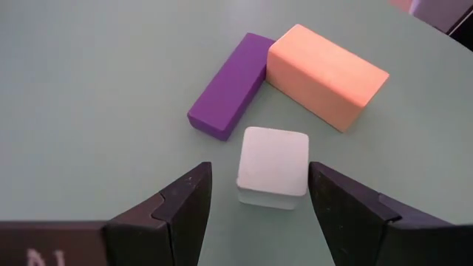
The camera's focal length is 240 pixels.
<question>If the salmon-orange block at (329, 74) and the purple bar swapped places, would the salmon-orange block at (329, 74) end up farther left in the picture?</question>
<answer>yes</answer>
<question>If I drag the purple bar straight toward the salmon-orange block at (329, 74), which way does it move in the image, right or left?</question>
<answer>right</answer>
